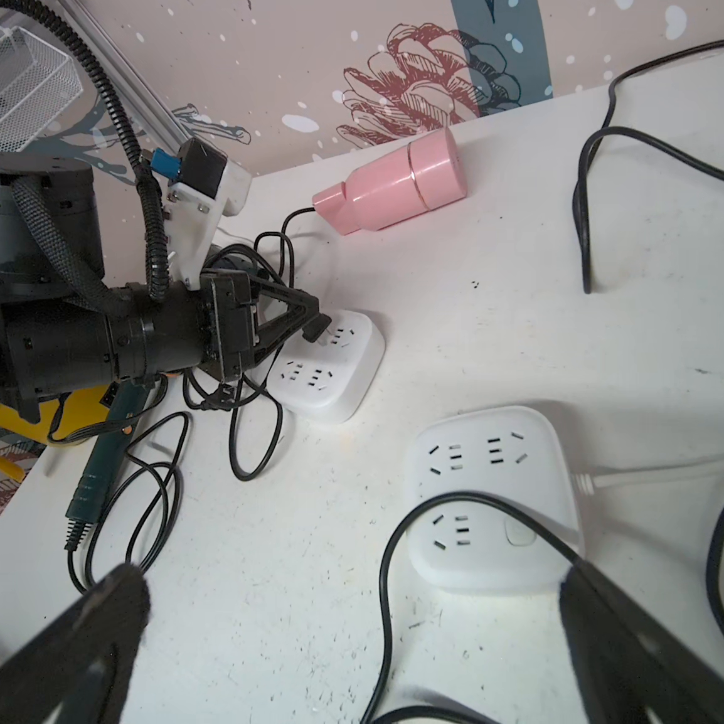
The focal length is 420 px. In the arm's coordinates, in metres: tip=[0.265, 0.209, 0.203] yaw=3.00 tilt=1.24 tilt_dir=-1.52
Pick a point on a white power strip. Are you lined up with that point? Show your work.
White power strip: pixel (320, 374)
Going straight down, the gripper lands at: (534, 678)
Gap right in the image ≈ -0.119 m
Gap up in the image ≈ 0.201 m
Image right, in the arm's axes = (cos(yaw), sin(yaw)) = (cos(3.00), sin(3.00)) = (-0.990, 0.141)
Image up, in the arm's axes = (-sin(yaw), cos(yaw)) = (-0.141, -0.990)
Move = gap right × image right + gap up × image up = -0.119 × (-0.990, 0.141) + 0.201 × (-0.141, -0.990) = (0.089, -0.216) m
New position = tip + move = (0.265, 0.209) + (0.089, -0.216) = (0.354, -0.007) m
Distance to move = √(0.089² + (-0.216)²) = 0.234 m
Lined up (within 0.02 m)? 0.234 ≥ 0.02, so no
